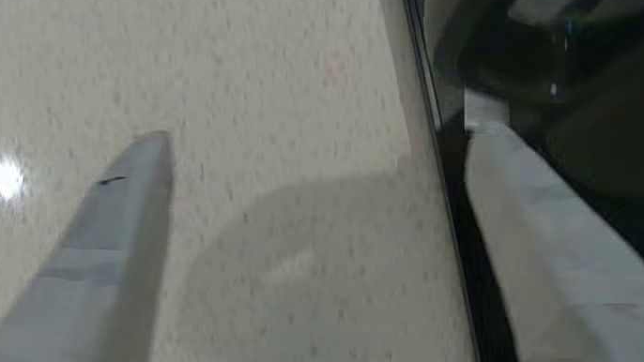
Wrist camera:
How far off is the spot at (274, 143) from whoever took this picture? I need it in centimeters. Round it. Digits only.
31

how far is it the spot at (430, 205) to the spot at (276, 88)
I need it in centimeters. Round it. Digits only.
10

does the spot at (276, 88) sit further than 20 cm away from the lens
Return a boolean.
True

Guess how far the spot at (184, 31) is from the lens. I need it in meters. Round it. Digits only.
0.32

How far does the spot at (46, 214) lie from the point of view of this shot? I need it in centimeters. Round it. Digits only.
29

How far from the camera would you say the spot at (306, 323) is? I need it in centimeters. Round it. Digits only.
29

